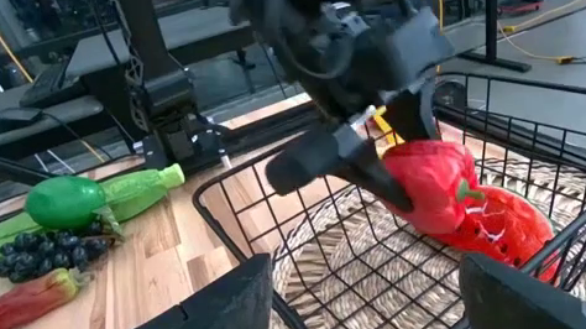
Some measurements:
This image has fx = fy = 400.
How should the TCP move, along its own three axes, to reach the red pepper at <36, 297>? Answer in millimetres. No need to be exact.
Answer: 317 mm left / 182 mm down / 250 mm forward.
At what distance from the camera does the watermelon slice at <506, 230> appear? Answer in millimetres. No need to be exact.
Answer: 324 mm.
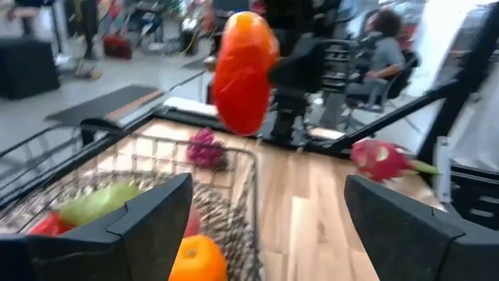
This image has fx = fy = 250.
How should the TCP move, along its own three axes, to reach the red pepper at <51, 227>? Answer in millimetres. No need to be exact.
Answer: 245 mm left / 138 mm down / 143 mm forward.
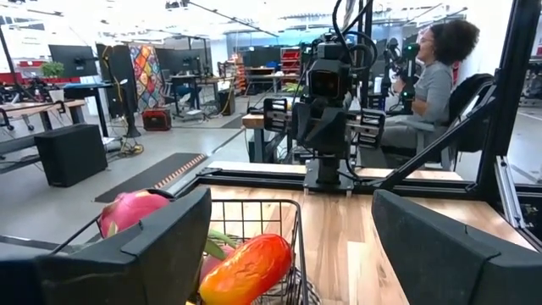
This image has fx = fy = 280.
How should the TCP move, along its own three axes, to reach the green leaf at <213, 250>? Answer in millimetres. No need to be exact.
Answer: 89 mm left / 189 mm down / 203 mm forward.
